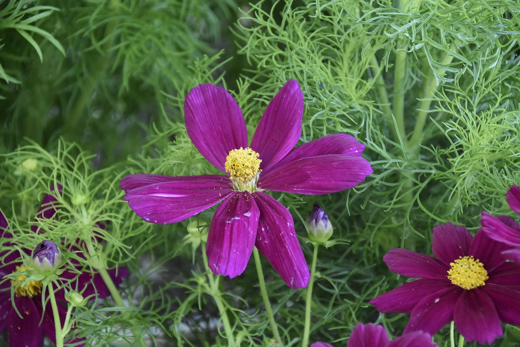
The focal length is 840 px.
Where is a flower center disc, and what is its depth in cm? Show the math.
Position in the image: (243, 166)
Opposite edges: (241, 189), (243, 148)
Span in pixels = sqrt((243 - 241)^2 + (189 - 148)^2) = 41 px
Physical span ≈ 1.3 cm
Distance = focal length * physical span / span in pixels = 840 * 1.3 / 41 = 26.6 cm
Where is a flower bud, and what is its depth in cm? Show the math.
Position in the image: (319, 225)
Opposite edges: (315, 204), (321, 241)
Span in pixels = sqrt((321 - 315)^2 + (241 - 204)^2) = 37 px
Physical span ≈ 1.2 cm
Distance = focal length * physical span / span in pixels = 840 * 1.2 / 37 = 27.2 cm
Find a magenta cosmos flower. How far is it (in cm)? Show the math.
Position in the image: (250, 180)
Opposite edges: (133, 209), (362, 150)
Span in pixels = sqrt((362 - 133)^2 + (209 - 150)^2) = 236 px
Physical span ≈ 7.2 cm
Distance = focal length * physical span / span in pixels = 840 * 7.2 / 236 = 25.6 cm
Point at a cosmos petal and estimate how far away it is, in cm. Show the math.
Position in the image: (316, 175)
Opposite edges: (258, 181), (371, 169)
Span in pixels = sqrt((371 - 258)^2 + (181 - 169)^2) = 114 px
Physical span ≈ 3.4 cm
Distance = focal length * physical span / span in pixels = 840 * 3.4 / 114 = 25.1 cm
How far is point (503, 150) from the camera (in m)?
0.280
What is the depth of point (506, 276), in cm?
24.2
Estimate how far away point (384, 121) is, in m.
0.319
